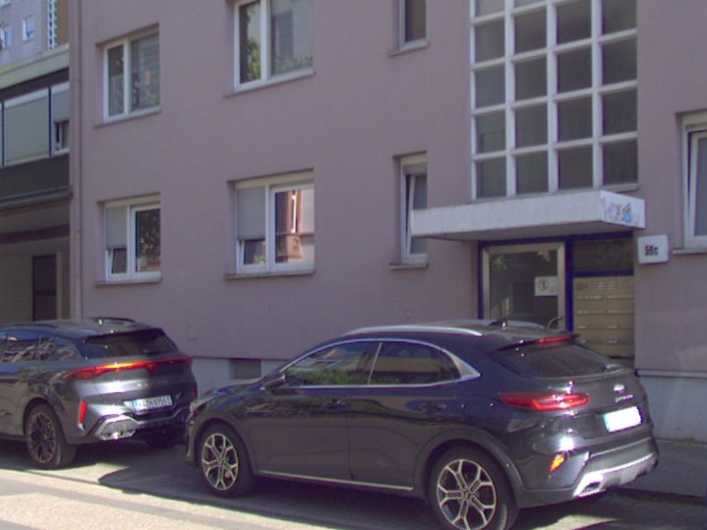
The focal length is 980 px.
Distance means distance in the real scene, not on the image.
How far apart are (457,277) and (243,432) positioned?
466 centimetres

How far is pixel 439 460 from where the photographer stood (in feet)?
23.6

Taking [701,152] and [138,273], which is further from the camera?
[138,273]

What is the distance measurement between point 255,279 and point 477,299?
377cm

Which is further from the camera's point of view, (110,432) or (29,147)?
(29,147)

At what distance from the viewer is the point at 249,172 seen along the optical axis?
1468 cm

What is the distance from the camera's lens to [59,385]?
1032 centimetres

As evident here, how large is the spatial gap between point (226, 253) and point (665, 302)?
22.3ft

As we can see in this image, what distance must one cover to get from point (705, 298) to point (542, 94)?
4543 millimetres

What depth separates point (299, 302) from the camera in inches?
548

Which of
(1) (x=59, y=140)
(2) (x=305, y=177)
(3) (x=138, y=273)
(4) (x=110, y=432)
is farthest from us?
(1) (x=59, y=140)

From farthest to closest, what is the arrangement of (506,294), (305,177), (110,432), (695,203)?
(305,177) > (506,294) > (695,203) > (110,432)

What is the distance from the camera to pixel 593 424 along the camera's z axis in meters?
6.91

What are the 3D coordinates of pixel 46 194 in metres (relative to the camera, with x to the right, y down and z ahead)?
(-6.93, -1.55, 21.67)

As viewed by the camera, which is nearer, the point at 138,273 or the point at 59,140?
the point at 138,273

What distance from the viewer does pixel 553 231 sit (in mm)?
11222

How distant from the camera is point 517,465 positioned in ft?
22.0

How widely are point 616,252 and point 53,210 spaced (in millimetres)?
10685

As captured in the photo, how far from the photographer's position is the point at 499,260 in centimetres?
1282

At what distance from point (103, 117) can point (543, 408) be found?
1250cm

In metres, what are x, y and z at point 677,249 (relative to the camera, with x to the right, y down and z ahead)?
(3.35, -0.15, 10.55)

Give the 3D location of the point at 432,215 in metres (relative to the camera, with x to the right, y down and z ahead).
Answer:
(0.87, -0.54, 11.26)

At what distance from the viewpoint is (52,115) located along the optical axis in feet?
71.4
